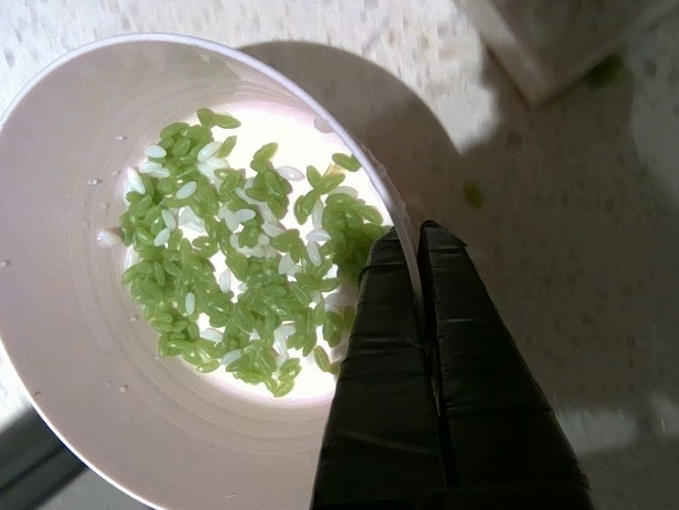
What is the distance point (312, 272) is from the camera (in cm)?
15.7

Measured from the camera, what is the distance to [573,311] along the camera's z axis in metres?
0.155

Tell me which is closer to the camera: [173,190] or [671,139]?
[671,139]

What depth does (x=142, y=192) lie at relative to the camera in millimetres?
167

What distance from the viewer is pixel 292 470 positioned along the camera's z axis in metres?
0.147

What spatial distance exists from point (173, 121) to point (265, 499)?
0.111m

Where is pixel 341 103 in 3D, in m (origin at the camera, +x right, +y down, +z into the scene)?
(0.001, -0.047, 0.160)

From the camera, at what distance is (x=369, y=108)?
6.24 inches

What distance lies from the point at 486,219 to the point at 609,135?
42 mm

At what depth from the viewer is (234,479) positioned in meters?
0.148

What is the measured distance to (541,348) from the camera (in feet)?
0.523

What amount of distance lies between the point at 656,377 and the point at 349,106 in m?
0.128

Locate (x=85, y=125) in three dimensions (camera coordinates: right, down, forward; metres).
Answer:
(-0.069, -0.035, 0.146)

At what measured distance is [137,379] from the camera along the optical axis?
16.9cm

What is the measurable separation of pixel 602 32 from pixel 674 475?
0.139m

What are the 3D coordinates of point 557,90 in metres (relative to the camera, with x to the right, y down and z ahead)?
(0.063, -0.048, 0.144)

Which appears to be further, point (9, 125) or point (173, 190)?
point (173, 190)

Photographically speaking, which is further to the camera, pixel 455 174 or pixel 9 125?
pixel 455 174

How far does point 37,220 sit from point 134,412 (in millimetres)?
64

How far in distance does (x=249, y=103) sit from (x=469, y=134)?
0.214 feet

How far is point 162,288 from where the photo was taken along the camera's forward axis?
17.1 cm
